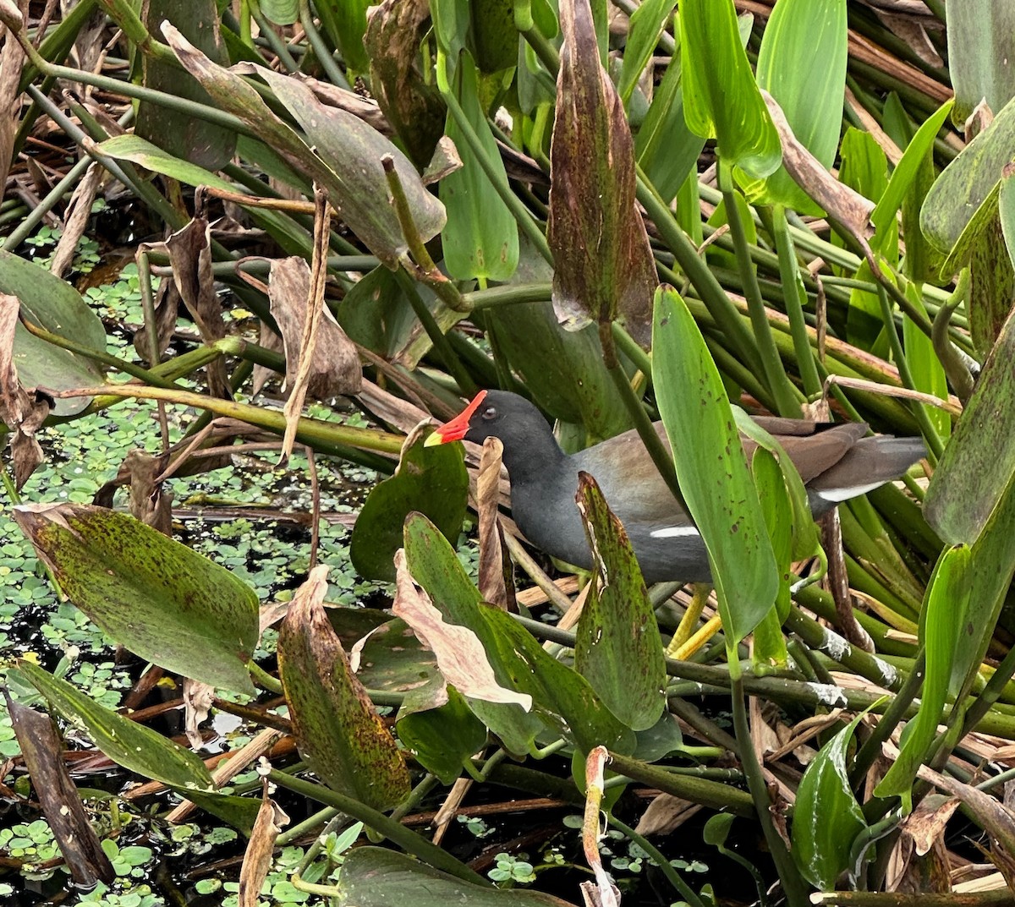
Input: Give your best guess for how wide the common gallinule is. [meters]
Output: Close to 0.1 meters.
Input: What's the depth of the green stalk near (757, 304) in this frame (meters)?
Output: Somewhere near 1.3 meters.
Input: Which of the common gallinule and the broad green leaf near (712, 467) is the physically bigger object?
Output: The common gallinule, in real size.
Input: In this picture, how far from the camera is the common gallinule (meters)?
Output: About 1.5 meters.
